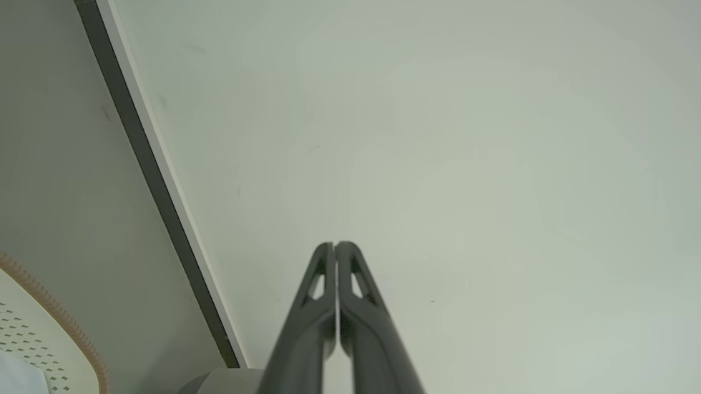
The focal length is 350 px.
The camera is separated from point x=682, y=304 by 79 cm.
Relative to the camera, point x=448, y=337 sits at a depth of 88 cm.
Between point x=432, y=366 and point x=601, y=35, the one lying at greater depth is point x=432, y=366.
The scene depth at point x=260, y=36 is 62 cm.
The estimated depth of point x=587, y=92 from the camera is 63 cm.
The vector from point x=682, y=304 to point x=260, y=36 has a length of 107 cm.
The real-world distance between point x=601, y=35 and point x=587, y=92 is approximately 9 cm.
